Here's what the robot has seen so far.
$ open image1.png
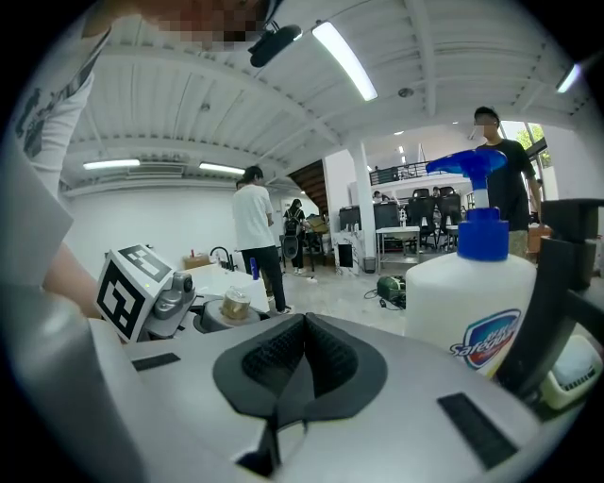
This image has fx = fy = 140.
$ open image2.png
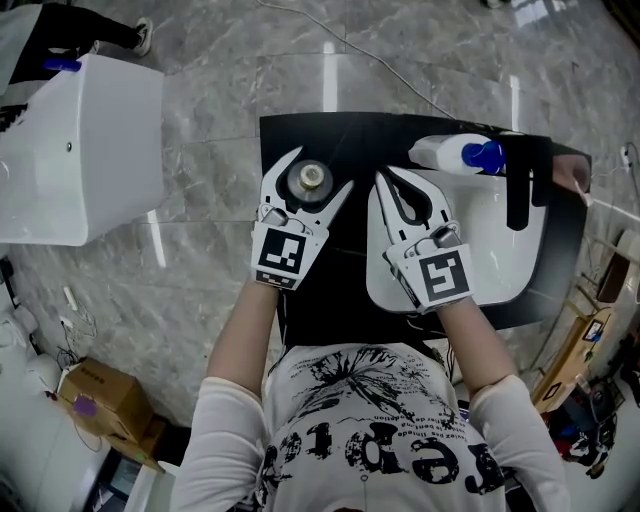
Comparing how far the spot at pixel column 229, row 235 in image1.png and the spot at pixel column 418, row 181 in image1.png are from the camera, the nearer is the spot at pixel column 229, row 235 in image1.png.
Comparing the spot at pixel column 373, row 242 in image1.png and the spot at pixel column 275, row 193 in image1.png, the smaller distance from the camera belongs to the spot at pixel column 373, row 242 in image1.png.
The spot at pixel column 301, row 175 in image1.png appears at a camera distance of four hundred forty-three centimetres.
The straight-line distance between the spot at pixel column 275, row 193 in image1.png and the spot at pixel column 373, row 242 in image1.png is four hundred thirty centimetres.
